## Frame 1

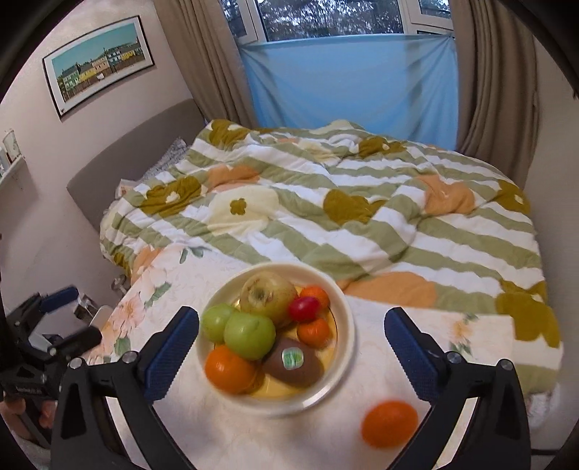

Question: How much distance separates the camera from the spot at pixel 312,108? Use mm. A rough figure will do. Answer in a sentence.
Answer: The estimated depth of the spot at pixel 312,108 from the camera is 1221 mm.

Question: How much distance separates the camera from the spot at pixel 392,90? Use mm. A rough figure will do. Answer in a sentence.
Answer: The z-distance from the camera to the spot at pixel 392,90 is 917 mm.

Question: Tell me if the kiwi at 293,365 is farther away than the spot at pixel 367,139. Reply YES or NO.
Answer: NO

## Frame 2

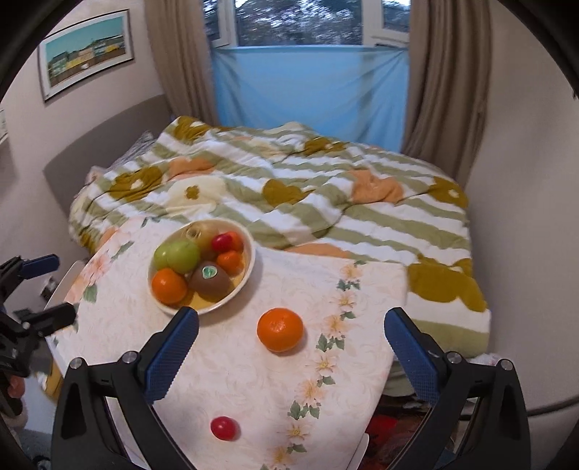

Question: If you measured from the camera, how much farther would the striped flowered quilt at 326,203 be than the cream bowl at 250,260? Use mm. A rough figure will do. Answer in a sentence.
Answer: Relative to the cream bowl at 250,260, the striped flowered quilt at 326,203 is further back by 354 mm.

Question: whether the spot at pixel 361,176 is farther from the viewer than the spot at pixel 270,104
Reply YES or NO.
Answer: NO

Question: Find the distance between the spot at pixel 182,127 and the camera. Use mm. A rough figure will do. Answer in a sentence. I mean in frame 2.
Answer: The spot at pixel 182,127 sits 1022 mm from the camera.

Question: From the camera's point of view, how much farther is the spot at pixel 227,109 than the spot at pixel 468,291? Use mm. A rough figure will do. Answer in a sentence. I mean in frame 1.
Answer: The depth of the spot at pixel 227,109 exceeds that of the spot at pixel 468,291 by 896 mm.

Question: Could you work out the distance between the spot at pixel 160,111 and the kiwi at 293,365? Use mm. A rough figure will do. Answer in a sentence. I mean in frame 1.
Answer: From the spot at pixel 160,111 to the kiwi at 293,365 it is 1670 mm.

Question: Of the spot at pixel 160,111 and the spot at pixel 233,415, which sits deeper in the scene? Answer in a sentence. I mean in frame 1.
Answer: When the spot at pixel 160,111 and the spot at pixel 233,415 are compared by camera distance, the farther is the spot at pixel 160,111.

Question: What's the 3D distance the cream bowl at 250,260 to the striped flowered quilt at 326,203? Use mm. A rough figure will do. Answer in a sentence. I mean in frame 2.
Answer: The distance from the cream bowl at 250,260 to the striped flowered quilt at 326,203 is 427 mm.

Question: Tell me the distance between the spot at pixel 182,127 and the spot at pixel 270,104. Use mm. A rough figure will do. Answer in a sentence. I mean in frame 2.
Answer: The spot at pixel 270,104 lies at a distance from the spot at pixel 182,127 of about 631 mm.

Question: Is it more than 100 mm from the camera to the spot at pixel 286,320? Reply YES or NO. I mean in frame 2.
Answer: YES

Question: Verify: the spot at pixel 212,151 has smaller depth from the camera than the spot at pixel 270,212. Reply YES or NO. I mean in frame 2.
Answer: NO

